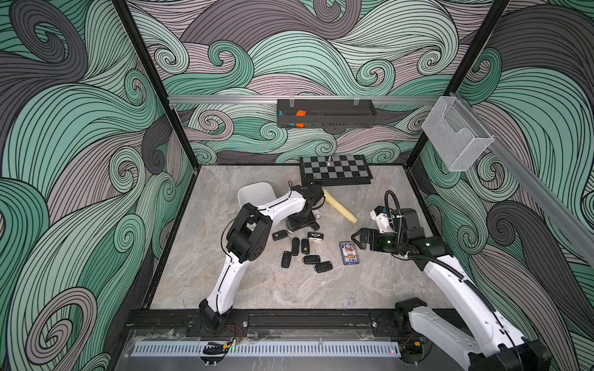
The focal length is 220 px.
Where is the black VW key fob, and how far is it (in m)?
(282, 234), 0.959 m
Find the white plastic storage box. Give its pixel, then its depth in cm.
(262, 193), 108.0 cm
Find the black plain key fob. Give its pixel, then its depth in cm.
(295, 241), 93.6 cm
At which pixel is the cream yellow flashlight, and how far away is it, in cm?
(328, 197), 105.7 cm
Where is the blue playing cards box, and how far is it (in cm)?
(348, 249), 90.3 cm
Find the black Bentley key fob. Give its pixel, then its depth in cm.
(312, 235), 95.2 cm
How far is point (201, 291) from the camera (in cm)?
81.9
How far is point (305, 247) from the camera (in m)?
0.914
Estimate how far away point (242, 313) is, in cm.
78.5
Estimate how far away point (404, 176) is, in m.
1.195
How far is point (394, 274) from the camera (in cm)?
85.9
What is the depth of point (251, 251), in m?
0.563
